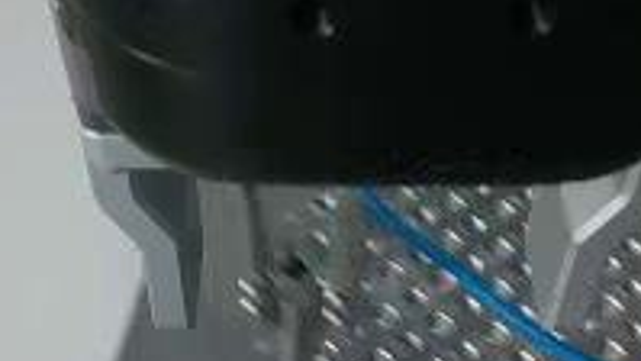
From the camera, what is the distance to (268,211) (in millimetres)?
389

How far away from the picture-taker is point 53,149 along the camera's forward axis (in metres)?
0.42

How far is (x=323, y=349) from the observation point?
344mm

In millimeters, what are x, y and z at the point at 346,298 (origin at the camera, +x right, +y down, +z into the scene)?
(10, 44, 360)

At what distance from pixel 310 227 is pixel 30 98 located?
0.15 metres

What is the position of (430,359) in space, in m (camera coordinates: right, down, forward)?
(0.039, 0.063, 0.343)

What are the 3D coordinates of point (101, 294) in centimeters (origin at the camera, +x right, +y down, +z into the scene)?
(-8.2, 4.3, 36.1)

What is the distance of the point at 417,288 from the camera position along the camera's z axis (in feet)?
1.19

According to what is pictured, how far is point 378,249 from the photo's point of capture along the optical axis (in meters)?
0.38

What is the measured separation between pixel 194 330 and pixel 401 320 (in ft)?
0.25

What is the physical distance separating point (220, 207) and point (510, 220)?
0.12 m

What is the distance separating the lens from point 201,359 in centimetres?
34.1

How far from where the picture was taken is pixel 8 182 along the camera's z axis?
40.6 centimetres

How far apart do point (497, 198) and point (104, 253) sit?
0.16 meters

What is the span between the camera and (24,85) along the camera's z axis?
0.45 m

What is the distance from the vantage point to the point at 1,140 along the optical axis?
0.42 meters
